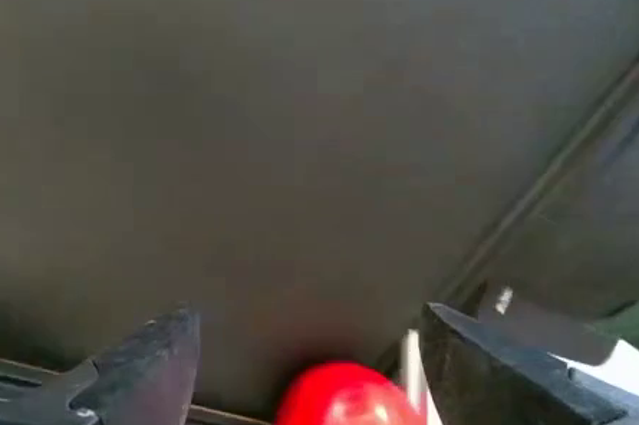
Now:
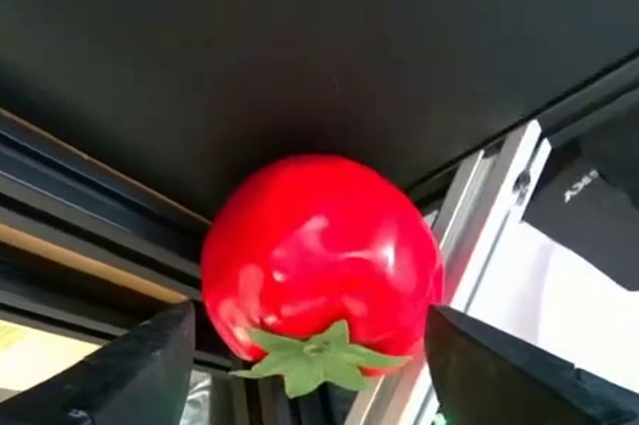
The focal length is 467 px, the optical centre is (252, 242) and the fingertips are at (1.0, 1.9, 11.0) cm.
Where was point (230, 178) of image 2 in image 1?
[273, 392]
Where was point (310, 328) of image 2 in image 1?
out of view
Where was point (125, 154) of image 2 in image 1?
[206, 396]
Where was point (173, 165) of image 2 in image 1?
[235, 394]
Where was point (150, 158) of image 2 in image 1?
[223, 396]
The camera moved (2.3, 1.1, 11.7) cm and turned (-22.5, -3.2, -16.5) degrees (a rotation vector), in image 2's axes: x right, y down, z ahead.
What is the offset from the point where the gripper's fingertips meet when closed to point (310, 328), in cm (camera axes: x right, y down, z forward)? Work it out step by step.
In image 1: out of view, so can't triangulate
Depth by eye ≈ 11.3 cm
Right of the camera = (x - centre x) · depth / focal length = (310 - 252) · 11.3 / 467 = 1.4 cm
Down from the camera = (y - centre y) · depth / focal length = (328 - 242) · 11.3 / 467 = 2.1 cm
From the fingertips = (right, down, depth) - fingertips = (1.4, 2.1, 11.3) - (1.0, 1.9, 11.0) = (0.4, 0.2, 0.3) cm
Between the fingers? yes
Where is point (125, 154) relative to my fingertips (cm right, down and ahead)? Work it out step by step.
In image 1: (206, 396)
Lens distortion: small
With the camera's turn undone = (206, 396) rotated by (22.5, 3.2, 16.5) degrees = (220, 195)
Shift in x = 220 - 125 = 95 px
Pixels from centre = 220 - 252 = -32 px
Depth = (focal length · move right - pixels from centre · move ahead) / shift = (467 · 2.3 - (-32) · 11.7) / 95 = (1074.1 - (-374.4)) / 95 = 1448.5 / 95 = 15.2 cm
Right of the camera = (x - centre x) · depth / focal length = (125 - 252) · 15.2 / 467 = -4.1 cm
Down from the camera = (y - centre y) · depth / focal length = (154 - 242) · 15.2 / 467 = -2.9 cm
From the fingertips = (right, down, depth) - fingertips = (-4.1, -2.9, 15.2) - (1.0, 1.9, 11.0) = (-5.1, -4.8, 4.2) cm
Between the fingers? no
